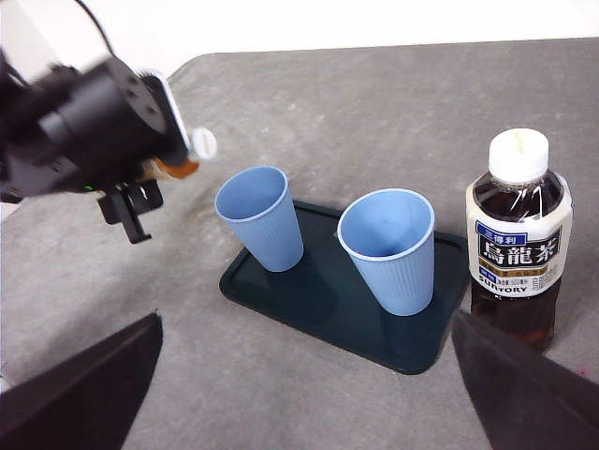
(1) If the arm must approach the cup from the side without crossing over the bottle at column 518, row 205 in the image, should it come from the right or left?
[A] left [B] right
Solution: A
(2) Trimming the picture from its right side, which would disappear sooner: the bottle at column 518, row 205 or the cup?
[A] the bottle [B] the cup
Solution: A
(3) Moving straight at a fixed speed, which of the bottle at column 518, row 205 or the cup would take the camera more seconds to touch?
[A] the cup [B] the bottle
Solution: A
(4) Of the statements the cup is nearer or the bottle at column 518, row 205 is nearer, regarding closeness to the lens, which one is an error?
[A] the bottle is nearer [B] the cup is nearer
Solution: B
